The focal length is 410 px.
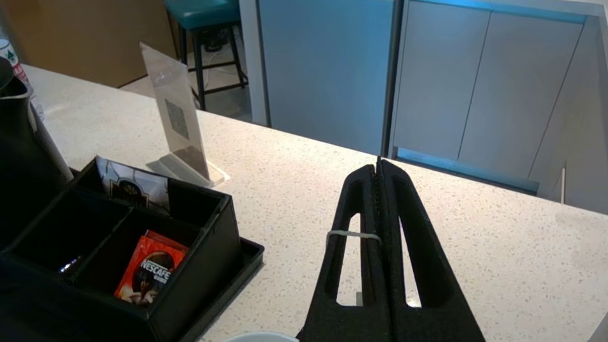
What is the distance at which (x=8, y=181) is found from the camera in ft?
1.236

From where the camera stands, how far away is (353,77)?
1.608m

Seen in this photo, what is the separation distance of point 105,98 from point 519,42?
3.979 feet

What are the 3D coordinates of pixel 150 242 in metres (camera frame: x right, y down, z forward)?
(-0.136, 0.064, 0.377)

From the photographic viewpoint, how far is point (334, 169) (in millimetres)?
549

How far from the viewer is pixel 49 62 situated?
7.926 ft

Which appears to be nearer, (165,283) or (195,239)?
(165,283)

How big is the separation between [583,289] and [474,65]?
1.186 meters

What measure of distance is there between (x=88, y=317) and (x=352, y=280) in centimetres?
23.2

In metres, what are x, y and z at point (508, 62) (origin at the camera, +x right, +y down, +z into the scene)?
(0.689, -0.367, 1.335)

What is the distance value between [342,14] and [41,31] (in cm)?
175.6

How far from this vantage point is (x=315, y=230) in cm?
45.8

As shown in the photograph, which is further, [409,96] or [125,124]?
[409,96]

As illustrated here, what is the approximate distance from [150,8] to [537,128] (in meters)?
2.505

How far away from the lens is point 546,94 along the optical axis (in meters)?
1.315

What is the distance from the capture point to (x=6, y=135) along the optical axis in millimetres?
364

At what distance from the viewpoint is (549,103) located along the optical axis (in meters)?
1.319

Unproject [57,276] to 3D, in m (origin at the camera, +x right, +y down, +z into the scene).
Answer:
(-0.196, 0.085, 0.341)

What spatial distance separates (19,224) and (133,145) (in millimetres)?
244

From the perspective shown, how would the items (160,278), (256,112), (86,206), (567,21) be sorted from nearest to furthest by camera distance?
1. (160,278)
2. (86,206)
3. (567,21)
4. (256,112)

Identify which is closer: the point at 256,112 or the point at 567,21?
the point at 567,21

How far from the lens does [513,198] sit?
48.3cm

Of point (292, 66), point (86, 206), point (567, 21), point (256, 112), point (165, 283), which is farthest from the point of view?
point (256, 112)
